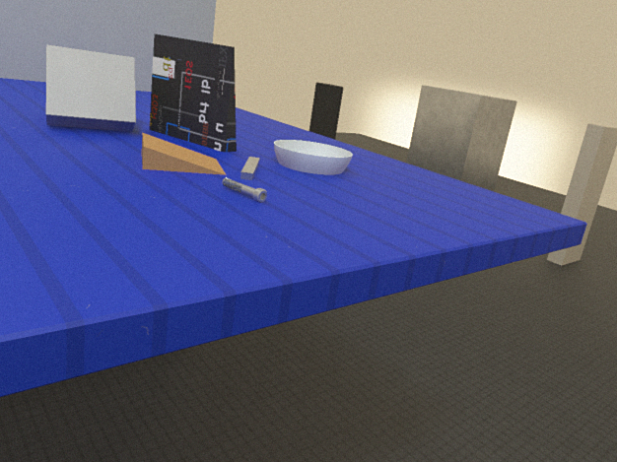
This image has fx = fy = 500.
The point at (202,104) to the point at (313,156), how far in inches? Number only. 6.8
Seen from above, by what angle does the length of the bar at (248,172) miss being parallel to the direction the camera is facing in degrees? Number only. 3
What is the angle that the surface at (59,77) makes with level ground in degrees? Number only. 62
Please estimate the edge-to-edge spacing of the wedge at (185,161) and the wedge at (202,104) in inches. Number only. 1.9
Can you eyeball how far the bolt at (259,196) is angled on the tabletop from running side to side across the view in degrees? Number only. 40
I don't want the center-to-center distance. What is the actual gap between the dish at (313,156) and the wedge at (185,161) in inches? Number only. 2.9
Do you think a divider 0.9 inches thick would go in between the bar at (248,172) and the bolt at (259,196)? Yes.
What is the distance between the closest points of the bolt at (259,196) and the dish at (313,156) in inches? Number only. 5.2
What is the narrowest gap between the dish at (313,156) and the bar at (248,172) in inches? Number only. 0.9
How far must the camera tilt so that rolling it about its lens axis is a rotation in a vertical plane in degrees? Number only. 19
